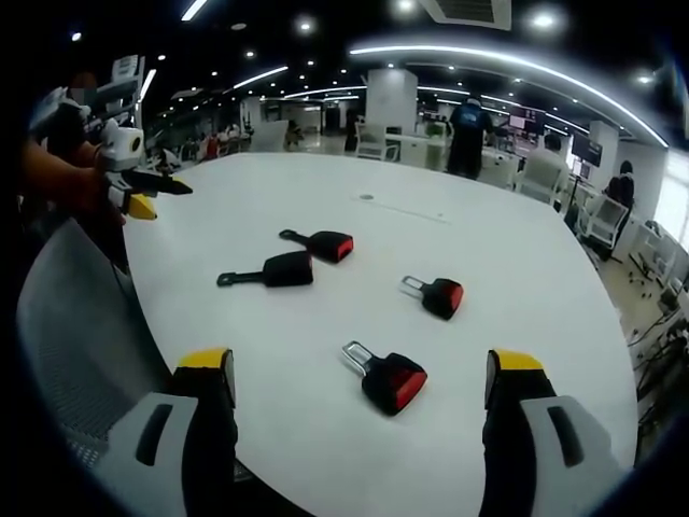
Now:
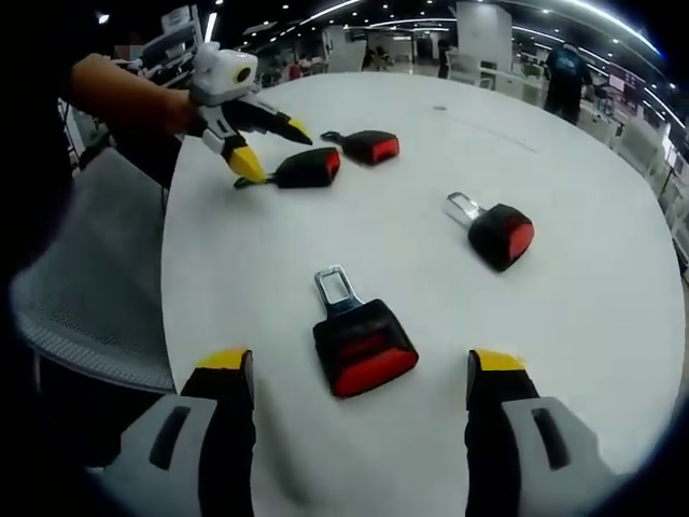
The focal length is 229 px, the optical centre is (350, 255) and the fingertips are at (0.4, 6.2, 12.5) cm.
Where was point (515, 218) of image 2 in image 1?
[450, 285]
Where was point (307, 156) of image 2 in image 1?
[289, 260]
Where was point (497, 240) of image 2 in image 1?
[444, 301]
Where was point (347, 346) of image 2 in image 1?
[393, 377]
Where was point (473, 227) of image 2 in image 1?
[425, 297]
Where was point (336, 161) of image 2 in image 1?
[310, 261]
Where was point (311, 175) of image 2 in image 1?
[296, 275]
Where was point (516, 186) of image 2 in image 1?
[443, 259]
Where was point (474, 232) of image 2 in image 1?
[427, 300]
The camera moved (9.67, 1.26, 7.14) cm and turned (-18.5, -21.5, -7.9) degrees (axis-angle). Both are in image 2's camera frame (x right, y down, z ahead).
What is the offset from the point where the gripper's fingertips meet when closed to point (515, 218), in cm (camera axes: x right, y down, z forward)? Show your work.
Match in image 1: (450, 285)
Lens distortion: too large to triangulate
Depth ≈ 14.9 cm
Right of the camera ≈ 13.4 cm
Down from the camera ≈ -3.1 cm
Offset = (right, down, depth) - fingertips = (13.4, -3.1, 14.9) - (0.4, 6.2, 12.5) = (13.0, -9.3, 2.4) cm
Would the fingertips close on that exact spot? no
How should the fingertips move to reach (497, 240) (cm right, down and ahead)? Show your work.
Match in image 1: (444, 301)
Lens distortion: too large to triangulate
Depth ≈ 14.9 cm
Right of the camera ≈ 11.3 cm
Down from the camera ≈ -1.2 cm
Offset = (right, down, depth) - fingertips = (11.3, -1.2, 14.9) - (0.4, 6.2, 12.5) = (10.9, -7.4, 2.4) cm
Would the fingertips close on that exact spot? no
